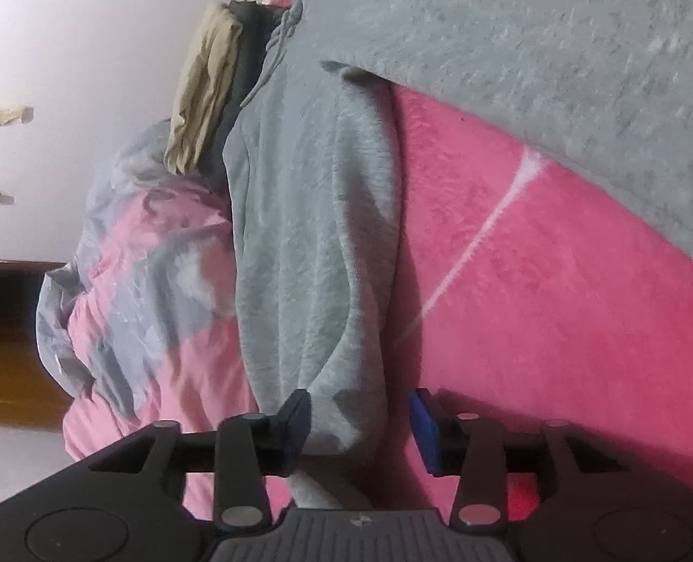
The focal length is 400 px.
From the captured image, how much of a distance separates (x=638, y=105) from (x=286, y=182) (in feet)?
0.910

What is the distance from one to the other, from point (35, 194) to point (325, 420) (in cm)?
193.3

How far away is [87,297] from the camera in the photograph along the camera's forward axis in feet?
1.918

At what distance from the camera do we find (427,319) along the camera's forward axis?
6.47 inches

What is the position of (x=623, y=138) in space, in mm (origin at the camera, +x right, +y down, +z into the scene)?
(67, -36, 79)

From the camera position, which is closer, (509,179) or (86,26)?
(509,179)

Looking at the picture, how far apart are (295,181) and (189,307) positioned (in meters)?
0.229

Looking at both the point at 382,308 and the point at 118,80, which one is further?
the point at 118,80

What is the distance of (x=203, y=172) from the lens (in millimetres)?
541

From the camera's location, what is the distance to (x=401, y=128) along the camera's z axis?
190mm

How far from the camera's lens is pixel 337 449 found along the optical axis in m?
0.155

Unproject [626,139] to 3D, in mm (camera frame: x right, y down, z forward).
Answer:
(67, -36, 79)

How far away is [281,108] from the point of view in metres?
0.369

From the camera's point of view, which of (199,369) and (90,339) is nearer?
(199,369)

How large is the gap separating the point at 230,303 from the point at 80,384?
41.6 cm

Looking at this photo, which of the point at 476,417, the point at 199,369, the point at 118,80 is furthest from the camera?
the point at 118,80

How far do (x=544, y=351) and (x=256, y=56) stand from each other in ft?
1.542

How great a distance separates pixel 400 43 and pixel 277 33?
326mm

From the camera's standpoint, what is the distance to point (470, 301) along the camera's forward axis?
0.470ft

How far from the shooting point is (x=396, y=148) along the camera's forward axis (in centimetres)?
18.8

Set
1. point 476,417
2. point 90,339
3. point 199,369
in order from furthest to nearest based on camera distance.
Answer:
point 90,339, point 199,369, point 476,417

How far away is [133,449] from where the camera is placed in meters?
0.075

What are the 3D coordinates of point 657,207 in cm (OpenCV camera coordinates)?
(7.0, -1.8, 7.3)
